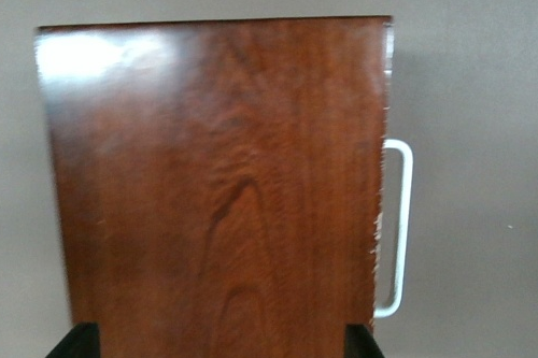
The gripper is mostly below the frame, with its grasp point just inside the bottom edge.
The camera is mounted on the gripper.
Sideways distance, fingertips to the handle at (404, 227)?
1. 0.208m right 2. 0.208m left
1. 0.208m right

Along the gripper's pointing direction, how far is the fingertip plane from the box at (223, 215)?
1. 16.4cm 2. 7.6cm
1. 16.4cm

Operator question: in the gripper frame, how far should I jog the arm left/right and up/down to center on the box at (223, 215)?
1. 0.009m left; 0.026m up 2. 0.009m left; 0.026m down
1. 0.009m left; 0.026m up

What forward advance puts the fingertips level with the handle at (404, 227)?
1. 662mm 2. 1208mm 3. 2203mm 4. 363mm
4. 363mm

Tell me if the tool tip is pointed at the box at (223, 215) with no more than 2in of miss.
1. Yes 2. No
1. Yes

